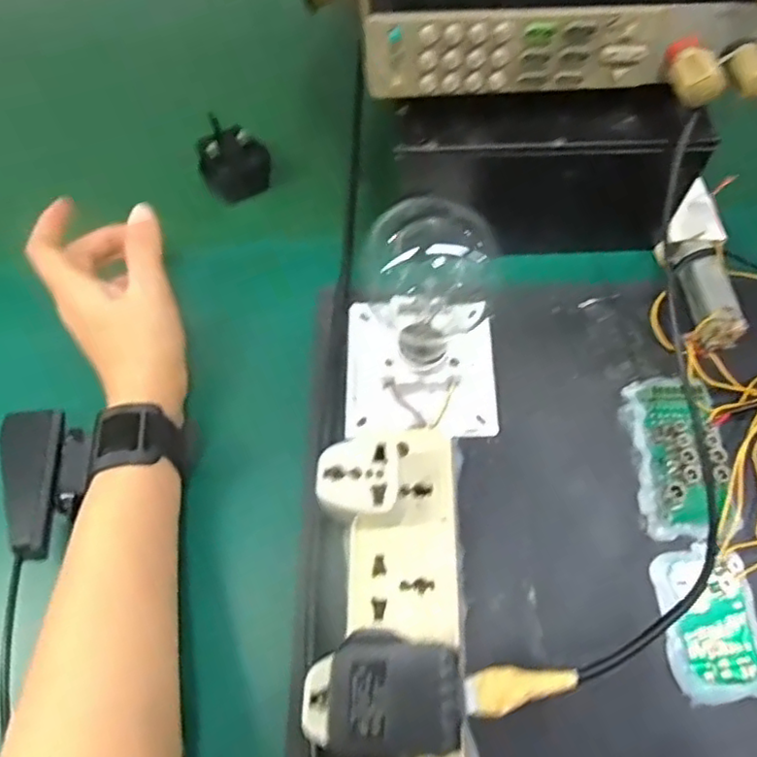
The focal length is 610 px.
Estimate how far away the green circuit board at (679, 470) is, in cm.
34.6
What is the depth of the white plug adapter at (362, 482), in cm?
30.1
